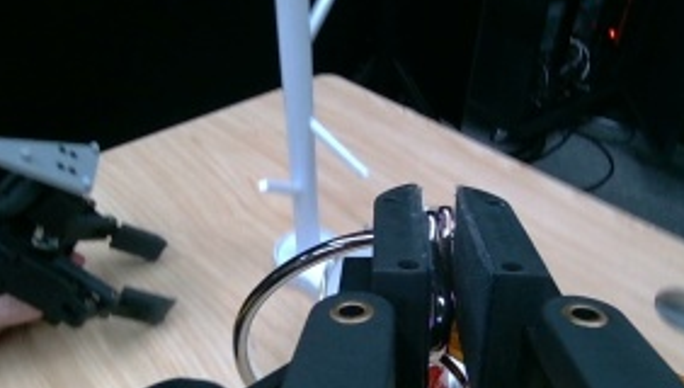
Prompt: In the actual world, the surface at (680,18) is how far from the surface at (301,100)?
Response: 1.597 meters

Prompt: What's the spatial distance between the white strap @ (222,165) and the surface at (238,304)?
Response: white strap not found

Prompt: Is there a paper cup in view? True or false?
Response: false

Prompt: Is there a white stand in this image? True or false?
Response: true

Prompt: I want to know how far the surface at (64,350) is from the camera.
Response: 0.393 meters

